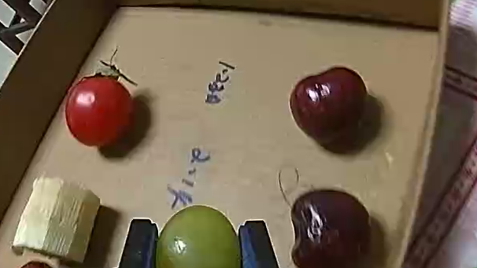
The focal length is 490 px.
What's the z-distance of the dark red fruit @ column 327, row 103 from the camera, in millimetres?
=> About 170 mm
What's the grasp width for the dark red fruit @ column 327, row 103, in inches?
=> About 1.1 in
